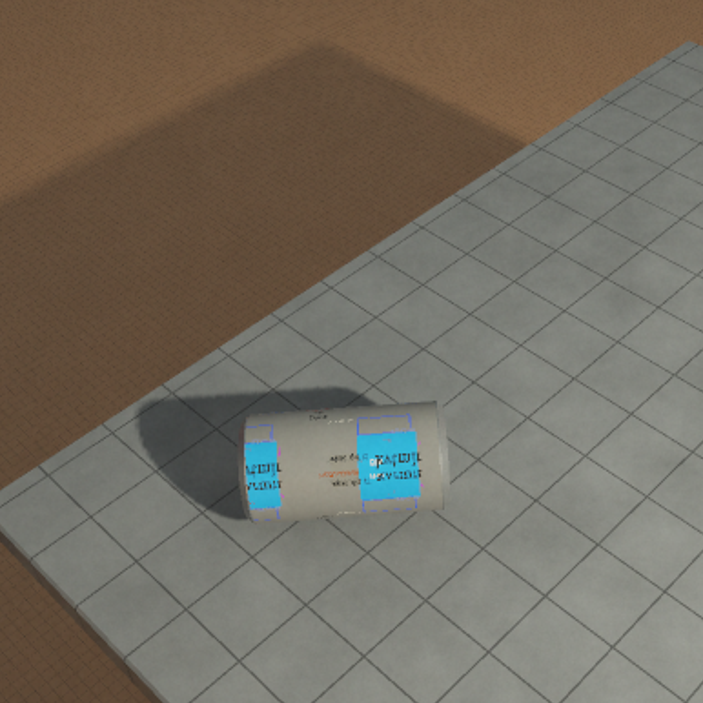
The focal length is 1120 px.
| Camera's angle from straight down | 46° |
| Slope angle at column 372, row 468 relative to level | 49° |
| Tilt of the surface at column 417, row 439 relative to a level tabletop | 23° |
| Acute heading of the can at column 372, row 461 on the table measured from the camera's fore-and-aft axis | 86° |
